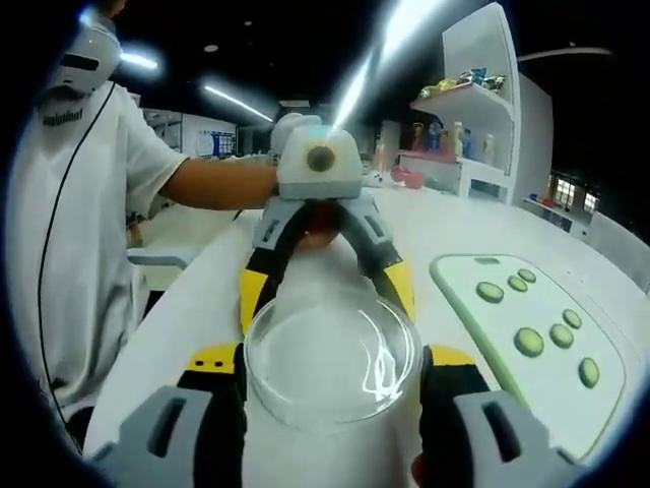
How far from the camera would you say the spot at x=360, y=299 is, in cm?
16.4 centimetres
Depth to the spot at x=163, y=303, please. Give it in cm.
14.3 centimetres
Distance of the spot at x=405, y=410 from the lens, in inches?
3.4 inches
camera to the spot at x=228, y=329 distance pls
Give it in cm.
13.4 centimetres
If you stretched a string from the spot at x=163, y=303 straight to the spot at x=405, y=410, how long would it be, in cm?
20.7 centimetres
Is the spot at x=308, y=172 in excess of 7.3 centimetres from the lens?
yes
